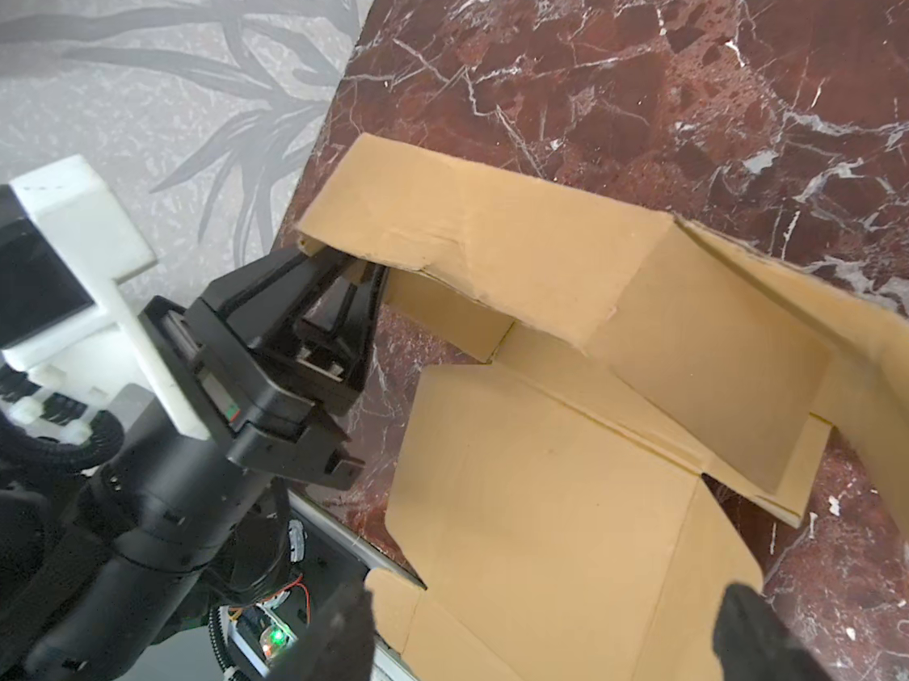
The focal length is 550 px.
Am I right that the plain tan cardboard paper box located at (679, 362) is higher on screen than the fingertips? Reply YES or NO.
YES.
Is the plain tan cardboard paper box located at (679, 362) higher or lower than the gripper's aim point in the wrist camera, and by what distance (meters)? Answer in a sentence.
On the wrist cam picture, the plain tan cardboard paper box is away from where the fingers aim, vertically, by 0.007 meters up.
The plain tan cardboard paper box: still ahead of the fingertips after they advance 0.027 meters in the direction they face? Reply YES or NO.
YES
